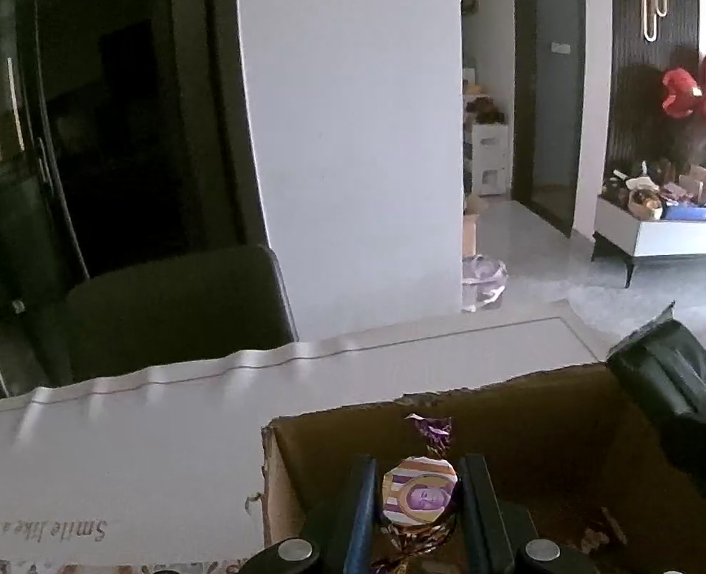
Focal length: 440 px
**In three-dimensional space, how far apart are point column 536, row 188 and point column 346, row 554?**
~342.0 cm.

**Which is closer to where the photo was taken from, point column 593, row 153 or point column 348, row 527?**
Point column 348, row 527.

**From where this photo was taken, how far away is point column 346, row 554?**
~7.4 cm.

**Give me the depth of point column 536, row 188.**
~309.7 cm.

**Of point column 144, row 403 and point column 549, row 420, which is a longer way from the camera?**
Point column 144, row 403.

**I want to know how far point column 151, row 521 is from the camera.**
~33.4 cm.

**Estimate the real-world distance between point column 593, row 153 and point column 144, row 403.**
~244.4 cm.

